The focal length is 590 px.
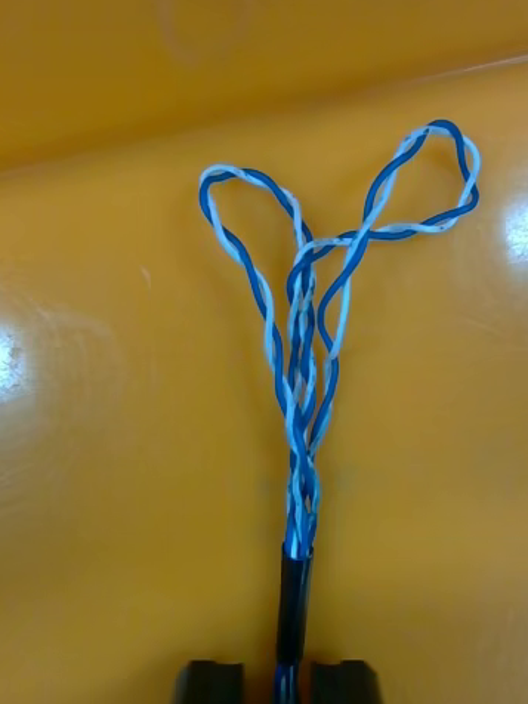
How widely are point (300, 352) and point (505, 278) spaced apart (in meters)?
0.04

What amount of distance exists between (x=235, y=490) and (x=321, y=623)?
0.03 m

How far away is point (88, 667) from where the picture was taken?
10.1 centimetres

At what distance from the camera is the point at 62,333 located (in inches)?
3.99

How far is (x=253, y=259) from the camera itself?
0.10 metres

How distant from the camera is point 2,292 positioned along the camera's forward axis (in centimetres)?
10.1

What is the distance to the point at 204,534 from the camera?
101 mm

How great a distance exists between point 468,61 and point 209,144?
1.80 inches

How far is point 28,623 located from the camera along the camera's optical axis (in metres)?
0.10

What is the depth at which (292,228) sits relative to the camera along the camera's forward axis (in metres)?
0.10

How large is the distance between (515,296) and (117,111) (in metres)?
0.07

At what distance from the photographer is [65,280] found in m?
0.10

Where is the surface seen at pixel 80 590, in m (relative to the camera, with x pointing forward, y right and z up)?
(0.101, -0.033, -0.042)

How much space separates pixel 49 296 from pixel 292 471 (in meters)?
0.05

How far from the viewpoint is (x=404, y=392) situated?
0.332 ft

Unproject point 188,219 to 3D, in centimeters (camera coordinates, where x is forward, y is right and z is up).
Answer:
(10.1, -1.3, 2.2)

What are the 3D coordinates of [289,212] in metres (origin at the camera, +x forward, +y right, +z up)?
(0.100, 0.004, 0.023)

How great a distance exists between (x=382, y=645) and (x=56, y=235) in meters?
0.09
